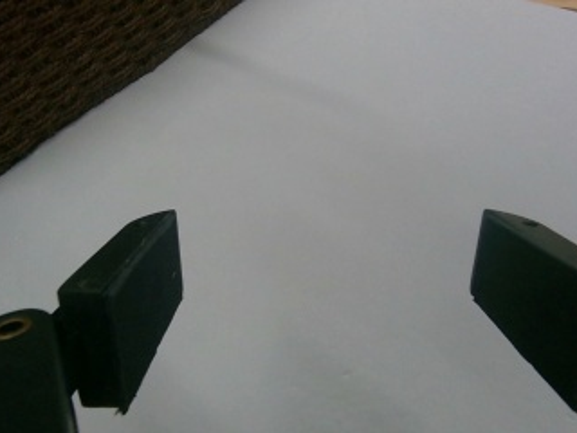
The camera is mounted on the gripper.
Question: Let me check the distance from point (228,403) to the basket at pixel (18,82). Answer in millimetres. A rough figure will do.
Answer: 264 millimeters or so.

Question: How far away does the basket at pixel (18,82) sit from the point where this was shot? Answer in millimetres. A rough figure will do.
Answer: 280 millimeters from the camera.

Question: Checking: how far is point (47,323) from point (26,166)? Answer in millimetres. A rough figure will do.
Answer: Estimated: 296 millimeters.

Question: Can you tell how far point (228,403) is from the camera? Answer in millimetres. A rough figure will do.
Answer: About 192 millimeters.

